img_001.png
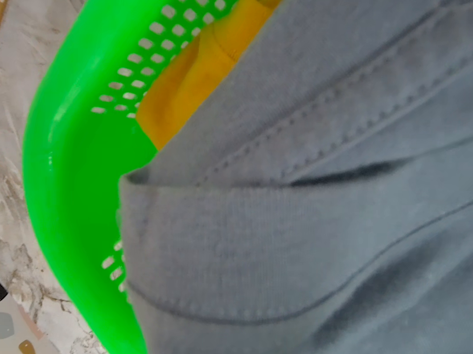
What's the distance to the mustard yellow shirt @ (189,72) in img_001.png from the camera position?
137 mm.
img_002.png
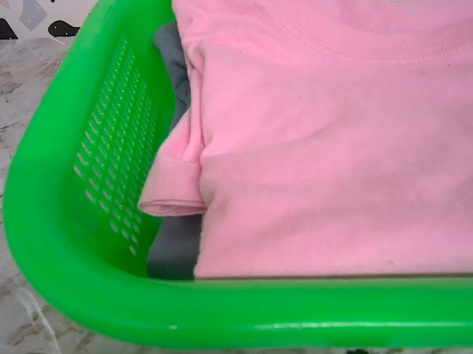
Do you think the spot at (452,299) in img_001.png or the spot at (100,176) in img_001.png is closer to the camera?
The spot at (452,299) in img_001.png.
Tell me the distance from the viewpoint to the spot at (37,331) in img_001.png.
351 mm.
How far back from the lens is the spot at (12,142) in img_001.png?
257 mm.
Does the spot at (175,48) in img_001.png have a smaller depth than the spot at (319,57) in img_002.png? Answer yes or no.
Yes.
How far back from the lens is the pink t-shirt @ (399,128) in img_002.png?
157 mm.
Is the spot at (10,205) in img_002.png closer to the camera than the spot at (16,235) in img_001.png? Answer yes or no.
Yes.
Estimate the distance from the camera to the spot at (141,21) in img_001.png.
111 mm.
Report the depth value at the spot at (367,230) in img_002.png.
101 mm.
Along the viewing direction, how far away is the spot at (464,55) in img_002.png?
202 mm.
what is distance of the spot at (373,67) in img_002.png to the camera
203 mm.
